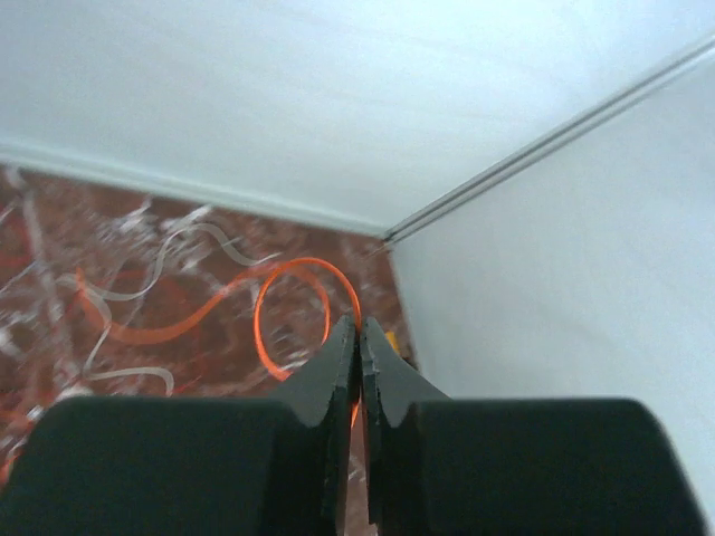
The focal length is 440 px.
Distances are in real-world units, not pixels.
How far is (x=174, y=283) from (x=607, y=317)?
2.253ft

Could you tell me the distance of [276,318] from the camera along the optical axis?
28.20 inches

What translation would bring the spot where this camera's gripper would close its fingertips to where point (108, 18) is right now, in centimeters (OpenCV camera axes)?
(-23.4, -25.9, 26.5)

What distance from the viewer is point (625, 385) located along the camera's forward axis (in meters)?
0.697

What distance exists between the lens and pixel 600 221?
2.433 ft

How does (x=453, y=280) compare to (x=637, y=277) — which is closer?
(x=637, y=277)

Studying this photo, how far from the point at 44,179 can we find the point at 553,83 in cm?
71.8

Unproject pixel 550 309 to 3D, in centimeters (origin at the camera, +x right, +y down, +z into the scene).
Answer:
(34.7, 7.3, 79.1)

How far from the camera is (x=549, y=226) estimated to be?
2.638ft

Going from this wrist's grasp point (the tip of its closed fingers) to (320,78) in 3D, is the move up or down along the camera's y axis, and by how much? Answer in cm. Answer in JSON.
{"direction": "up", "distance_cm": 25.4}

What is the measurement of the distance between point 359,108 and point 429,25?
0.147 metres

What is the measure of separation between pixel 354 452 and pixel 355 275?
786 mm

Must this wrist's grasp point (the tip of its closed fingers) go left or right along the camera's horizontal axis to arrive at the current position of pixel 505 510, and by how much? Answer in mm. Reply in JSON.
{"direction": "right", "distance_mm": 16}

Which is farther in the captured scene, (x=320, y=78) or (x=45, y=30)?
(x=320, y=78)

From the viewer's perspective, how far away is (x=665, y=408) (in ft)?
2.154

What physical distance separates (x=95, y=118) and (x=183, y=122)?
10.1 centimetres

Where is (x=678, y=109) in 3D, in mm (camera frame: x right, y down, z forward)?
(499, -249, 676)

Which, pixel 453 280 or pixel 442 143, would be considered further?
pixel 453 280

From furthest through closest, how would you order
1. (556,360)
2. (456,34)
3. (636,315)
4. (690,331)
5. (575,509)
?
1. (556,360)
2. (636,315)
3. (690,331)
4. (456,34)
5. (575,509)

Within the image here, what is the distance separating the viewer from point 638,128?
713 millimetres

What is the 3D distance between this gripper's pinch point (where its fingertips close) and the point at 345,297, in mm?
695

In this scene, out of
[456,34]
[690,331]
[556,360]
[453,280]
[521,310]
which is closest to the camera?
[456,34]

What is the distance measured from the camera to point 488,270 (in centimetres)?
88.4

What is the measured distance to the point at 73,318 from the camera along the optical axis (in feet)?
1.697

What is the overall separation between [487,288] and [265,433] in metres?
0.891

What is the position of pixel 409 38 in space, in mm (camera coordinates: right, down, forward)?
(59, -271, 509)

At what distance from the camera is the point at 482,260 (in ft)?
2.937
